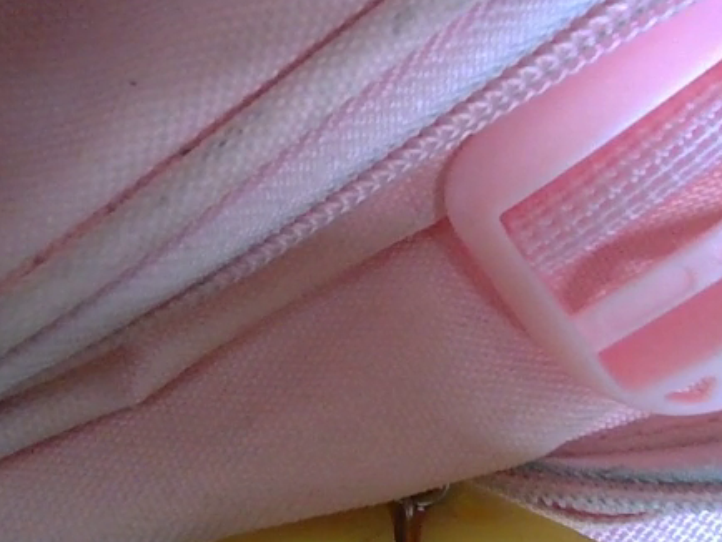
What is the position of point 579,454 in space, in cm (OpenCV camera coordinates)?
(2.9, 2.4, 8.6)

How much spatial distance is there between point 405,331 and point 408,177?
1.8 centimetres

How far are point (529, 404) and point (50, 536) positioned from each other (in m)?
0.06

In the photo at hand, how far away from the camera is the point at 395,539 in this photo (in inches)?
2.86

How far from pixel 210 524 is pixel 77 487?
0.63 inches

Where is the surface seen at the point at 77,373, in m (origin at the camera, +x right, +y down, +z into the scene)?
(-0.033, 0.012, 0.078)

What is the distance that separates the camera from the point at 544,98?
67 mm

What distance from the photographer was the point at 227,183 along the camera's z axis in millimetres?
67

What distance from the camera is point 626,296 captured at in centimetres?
7.3

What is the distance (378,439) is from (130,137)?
0.04 meters

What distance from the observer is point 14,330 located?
71mm

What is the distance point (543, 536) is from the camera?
0.07 metres

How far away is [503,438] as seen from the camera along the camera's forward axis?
3.04 inches

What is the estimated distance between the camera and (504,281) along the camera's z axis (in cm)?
7.2

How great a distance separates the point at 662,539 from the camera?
0.304 feet

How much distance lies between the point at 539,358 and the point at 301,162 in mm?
35

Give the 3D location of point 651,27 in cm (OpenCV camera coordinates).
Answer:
(2.8, -2.4, 6.3)

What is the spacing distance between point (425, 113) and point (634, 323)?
0.03 m
